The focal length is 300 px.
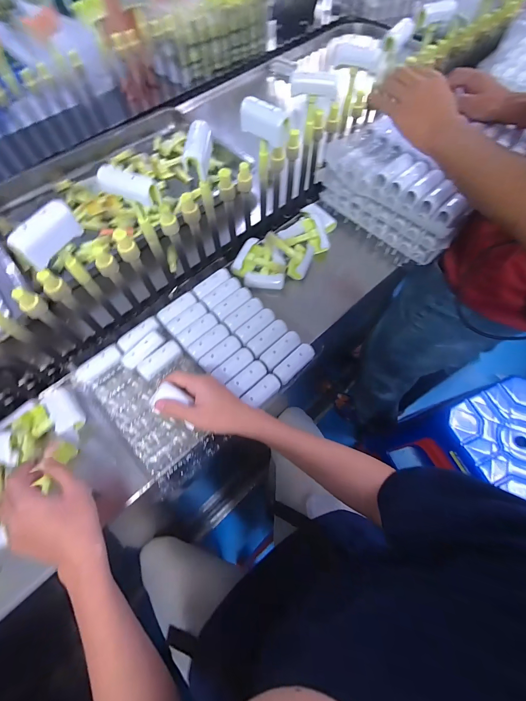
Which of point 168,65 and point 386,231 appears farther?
point 168,65

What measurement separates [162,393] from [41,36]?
0.90 metres

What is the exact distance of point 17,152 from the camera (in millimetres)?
789

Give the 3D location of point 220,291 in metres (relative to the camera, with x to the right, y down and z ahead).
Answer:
(-0.079, -0.111, 0.570)

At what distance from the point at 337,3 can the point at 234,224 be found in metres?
1.14

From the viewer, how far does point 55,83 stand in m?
0.74

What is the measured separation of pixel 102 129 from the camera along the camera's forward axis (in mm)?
856

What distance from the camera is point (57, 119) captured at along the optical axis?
0.82 meters

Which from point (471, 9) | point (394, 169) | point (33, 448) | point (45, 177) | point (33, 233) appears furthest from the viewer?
point (45, 177)

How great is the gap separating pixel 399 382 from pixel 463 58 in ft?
2.77

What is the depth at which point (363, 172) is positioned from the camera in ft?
1.92

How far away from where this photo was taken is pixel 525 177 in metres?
0.34

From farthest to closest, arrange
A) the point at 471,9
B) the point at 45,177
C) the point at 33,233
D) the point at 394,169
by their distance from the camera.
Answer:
the point at 45,177 > the point at 471,9 > the point at 394,169 > the point at 33,233

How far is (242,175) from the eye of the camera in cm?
51.2

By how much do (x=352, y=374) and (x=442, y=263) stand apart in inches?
28.79

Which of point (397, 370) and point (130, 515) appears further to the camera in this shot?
point (397, 370)

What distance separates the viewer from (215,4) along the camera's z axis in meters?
0.83

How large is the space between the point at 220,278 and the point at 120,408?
28.7 cm

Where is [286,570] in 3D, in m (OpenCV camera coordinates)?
(0.032, 0.308, 0.427)

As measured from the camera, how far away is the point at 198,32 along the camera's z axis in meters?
0.86

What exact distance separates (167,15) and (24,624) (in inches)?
59.36

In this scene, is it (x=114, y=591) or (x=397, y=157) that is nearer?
(x=114, y=591)

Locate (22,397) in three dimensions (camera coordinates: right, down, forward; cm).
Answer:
(-41.6, 8.1, 52.6)
